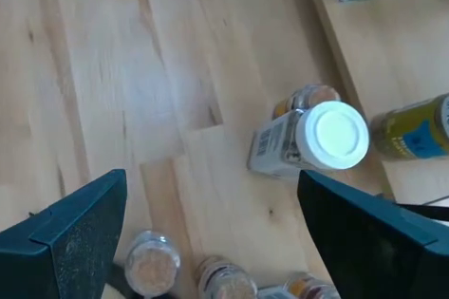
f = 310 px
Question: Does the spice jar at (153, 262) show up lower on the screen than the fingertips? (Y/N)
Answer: Y

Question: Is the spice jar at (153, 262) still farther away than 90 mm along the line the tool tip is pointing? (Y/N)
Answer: N

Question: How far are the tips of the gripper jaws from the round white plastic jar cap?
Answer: Approximately 119 mm

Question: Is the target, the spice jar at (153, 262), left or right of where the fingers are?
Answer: Left

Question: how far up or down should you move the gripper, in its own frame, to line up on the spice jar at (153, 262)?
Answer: Down 103 mm

